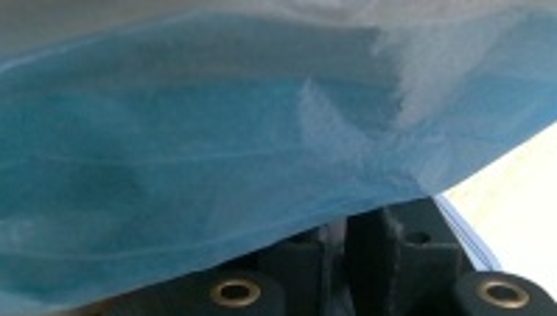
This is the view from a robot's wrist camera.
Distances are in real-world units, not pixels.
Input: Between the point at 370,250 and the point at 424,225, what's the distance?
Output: 0.9 cm.
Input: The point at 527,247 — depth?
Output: 12.9 cm.
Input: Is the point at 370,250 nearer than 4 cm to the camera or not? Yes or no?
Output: No.
